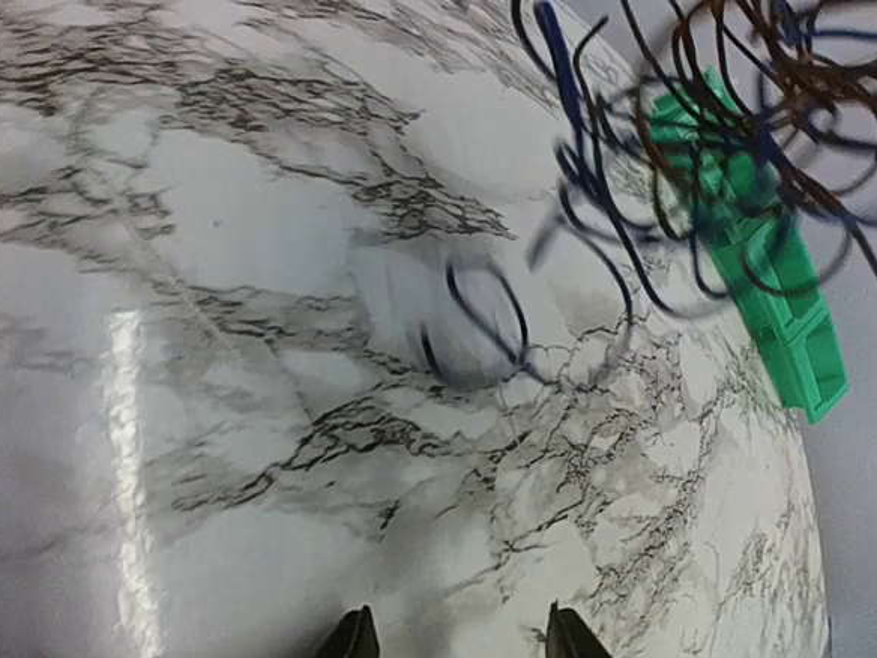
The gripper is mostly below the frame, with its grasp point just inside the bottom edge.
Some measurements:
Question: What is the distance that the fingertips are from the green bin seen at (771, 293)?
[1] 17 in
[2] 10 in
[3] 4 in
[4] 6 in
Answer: [1] 17 in

